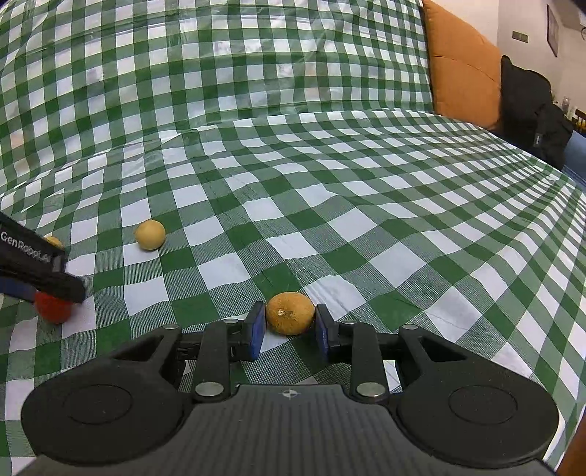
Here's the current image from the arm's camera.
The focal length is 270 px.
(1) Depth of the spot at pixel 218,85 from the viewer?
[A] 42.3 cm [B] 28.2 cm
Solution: [A]
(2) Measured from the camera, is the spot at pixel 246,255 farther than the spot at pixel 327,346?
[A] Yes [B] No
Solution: [A]
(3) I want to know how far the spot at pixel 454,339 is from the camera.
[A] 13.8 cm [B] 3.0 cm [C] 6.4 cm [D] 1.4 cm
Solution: [A]
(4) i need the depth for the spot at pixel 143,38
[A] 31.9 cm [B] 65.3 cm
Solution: [A]
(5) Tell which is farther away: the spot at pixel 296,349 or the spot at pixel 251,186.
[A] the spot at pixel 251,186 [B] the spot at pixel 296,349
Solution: [A]
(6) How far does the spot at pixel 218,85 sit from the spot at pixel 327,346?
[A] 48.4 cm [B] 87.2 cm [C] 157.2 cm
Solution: [A]
